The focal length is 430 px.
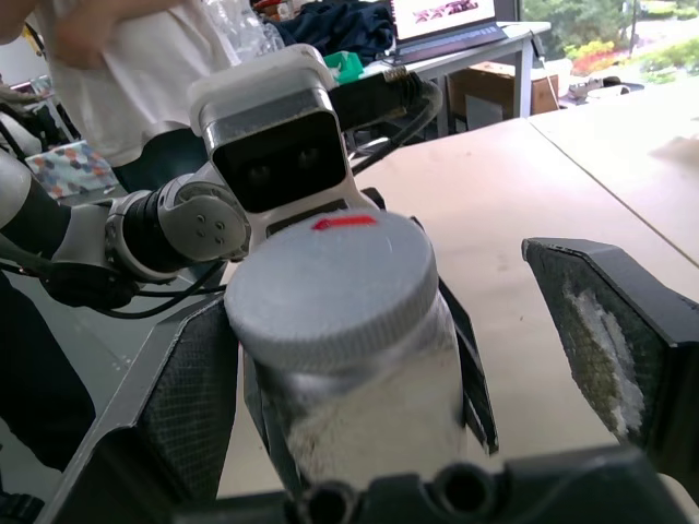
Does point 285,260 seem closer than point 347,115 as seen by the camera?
Yes

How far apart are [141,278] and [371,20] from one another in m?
1.171

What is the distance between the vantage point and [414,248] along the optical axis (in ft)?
0.303

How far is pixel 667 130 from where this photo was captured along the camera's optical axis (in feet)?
1.670

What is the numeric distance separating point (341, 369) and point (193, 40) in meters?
0.964

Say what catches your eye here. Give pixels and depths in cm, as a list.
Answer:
- person [109,66]: 83.4 cm
- grey lid [328,290]: 8.8 cm

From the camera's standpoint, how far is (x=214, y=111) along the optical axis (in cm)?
12.8

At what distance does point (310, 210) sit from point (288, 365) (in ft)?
0.257

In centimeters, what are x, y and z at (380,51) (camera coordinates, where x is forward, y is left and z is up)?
(124.2, -10.5, 61.1)

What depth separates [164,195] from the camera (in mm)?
262

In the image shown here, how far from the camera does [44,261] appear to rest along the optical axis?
0.868 ft

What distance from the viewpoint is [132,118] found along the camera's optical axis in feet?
2.825

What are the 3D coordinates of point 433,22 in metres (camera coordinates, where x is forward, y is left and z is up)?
(1.195, -0.248, 0.673)

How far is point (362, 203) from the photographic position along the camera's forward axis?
0.155 metres

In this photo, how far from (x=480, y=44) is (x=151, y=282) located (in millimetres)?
1098

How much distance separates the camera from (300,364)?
0.269 ft

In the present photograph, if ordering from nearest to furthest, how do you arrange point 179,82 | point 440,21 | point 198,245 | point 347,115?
point 347,115 < point 198,245 < point 179,82 < point 440,21

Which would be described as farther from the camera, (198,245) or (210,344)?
(198,245)
